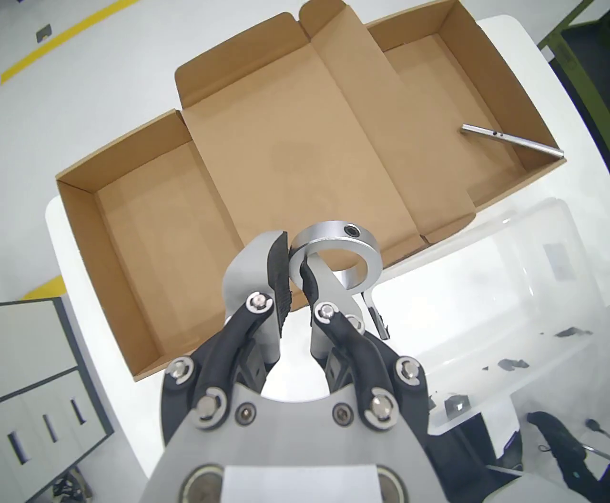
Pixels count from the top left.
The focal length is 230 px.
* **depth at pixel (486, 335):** 36 cm
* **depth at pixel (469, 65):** 37 cm
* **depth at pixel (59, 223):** 37 cm
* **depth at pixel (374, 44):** 27 cm
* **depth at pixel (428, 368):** 35 cm
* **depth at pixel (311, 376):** 35 cm
